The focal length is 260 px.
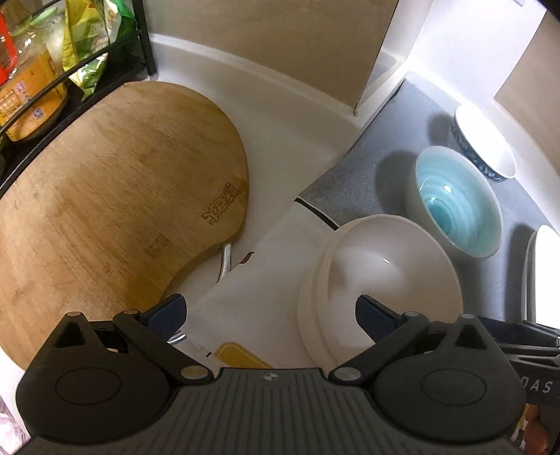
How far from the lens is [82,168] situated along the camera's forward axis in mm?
210

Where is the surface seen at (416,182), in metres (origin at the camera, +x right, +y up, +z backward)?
(0.119, 0.043, -0.188)

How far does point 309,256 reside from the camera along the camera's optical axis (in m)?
0.202

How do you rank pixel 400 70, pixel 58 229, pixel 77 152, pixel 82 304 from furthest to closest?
1. pixel 400 70
2. pixel 77 152
3. pixel 58 229
4. pixel 82 304

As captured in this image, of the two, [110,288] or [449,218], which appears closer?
[110,288]

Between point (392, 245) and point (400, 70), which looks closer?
point (392, 245)

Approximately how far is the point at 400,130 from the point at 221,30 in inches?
9.41

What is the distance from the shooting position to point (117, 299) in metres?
0.167

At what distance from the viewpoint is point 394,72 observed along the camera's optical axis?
0.854 feet

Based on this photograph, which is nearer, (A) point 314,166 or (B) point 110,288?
(B) point 110,288

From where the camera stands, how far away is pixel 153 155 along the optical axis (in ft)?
0.720

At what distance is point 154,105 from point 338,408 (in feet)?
1.015

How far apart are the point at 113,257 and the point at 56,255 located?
6.7 centimetres

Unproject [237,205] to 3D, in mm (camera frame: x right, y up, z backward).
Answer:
(-27, 23, -205)

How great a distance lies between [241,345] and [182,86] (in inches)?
11.28

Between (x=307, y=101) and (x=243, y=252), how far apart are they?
151mm

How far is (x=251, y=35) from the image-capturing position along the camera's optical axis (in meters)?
0.205

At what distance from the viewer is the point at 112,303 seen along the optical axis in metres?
0.165

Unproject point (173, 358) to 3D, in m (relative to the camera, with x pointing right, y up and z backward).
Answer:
(-0.029, -0.037, -0.068)

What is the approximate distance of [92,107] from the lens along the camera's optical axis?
24.6 centimetres

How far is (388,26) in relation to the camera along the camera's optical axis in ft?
0.420

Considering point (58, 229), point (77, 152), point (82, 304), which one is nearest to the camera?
point (82, 304)

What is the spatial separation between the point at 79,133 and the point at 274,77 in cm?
23.3
